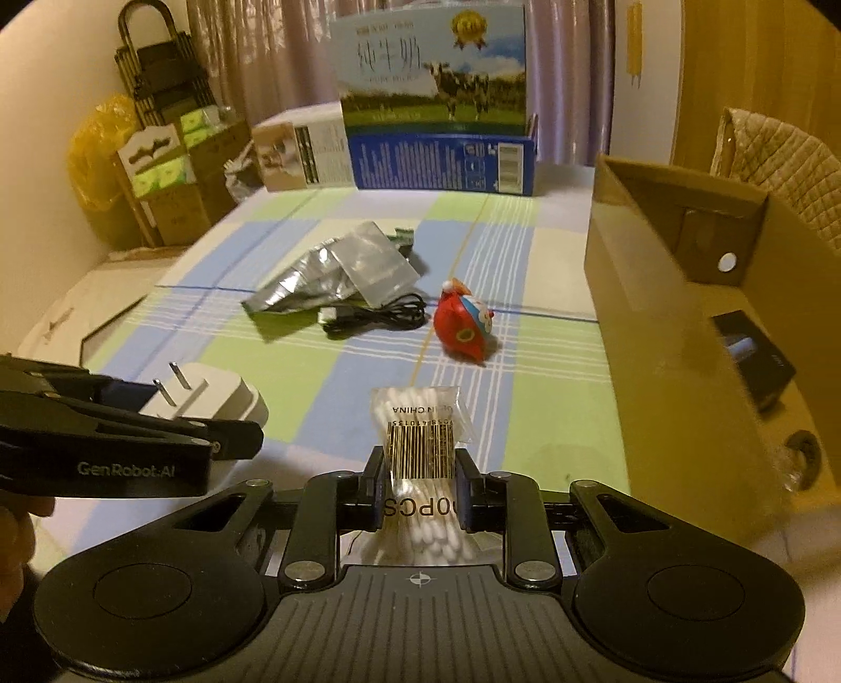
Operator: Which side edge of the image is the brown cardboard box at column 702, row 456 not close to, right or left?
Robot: Left.
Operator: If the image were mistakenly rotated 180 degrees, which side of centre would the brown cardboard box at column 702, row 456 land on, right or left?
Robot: Left.
